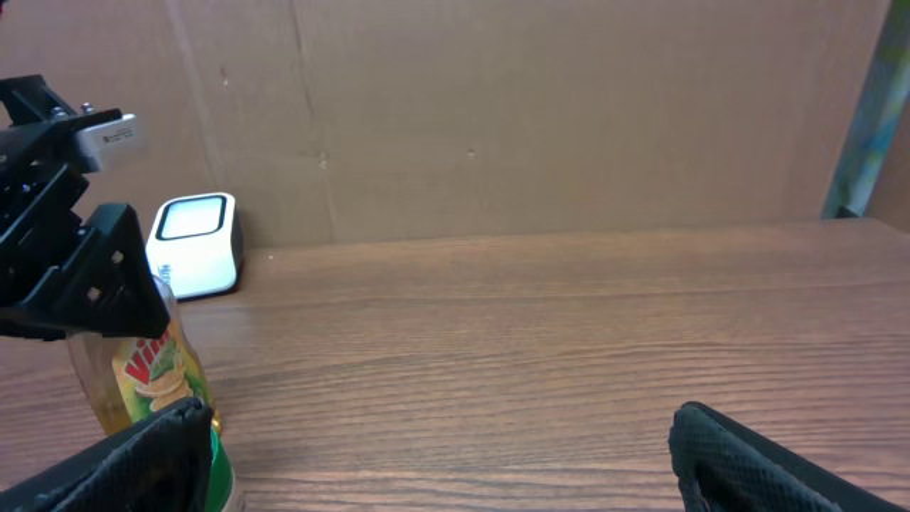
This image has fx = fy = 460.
How far in the gripper's pointing direction does the bottle at (137,371) lie beyond the fingertips? Use a full sentence.
Answer: The approach depth from the fingertips to the bottle at (137,371) is about 13.1 centimetres.
From the jaws, how far left or right is the bottle at (137,371)? Use a full sentence.
Answer: Lining my fingers up with the bottle at (137,371) takes a sideways move of 17.6 centimetres left.
